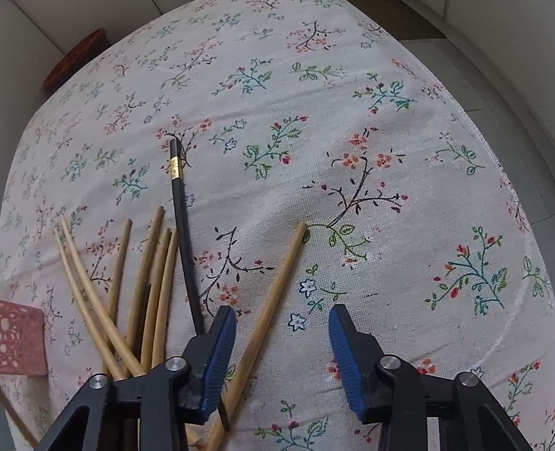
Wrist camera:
The point at (393, 253) and the point at (372, 137): which one is nearer to the camera? Answer in a sentence.
Of the two, the point at (393, 253) and the point at (372, 137), the one nearest the camera is the point at (393, 253).

Give an estimate of the distance between the point at (393, 253) and the point at (282, 332). Roughly is fine. Answer in a sentence.
The distance from the point at (393, 253) to the point at (282, 332) is 0.07 metres.

Which of these is closer to the viewer: the point at (138, 121) or the point at (195, 201)? Answer in a sentence.
Of the point at (138, 121) and the point at (195, 201), the camera is closer to the point at (195, 201).

Which is nearer to us in this shot, the point at (473, 137) or the point at (181, 101)? Answer in a sentence.
Depth-wise, of the point at (473, 137) and the point at (181, 101), the nearer is the point at (473, 137).

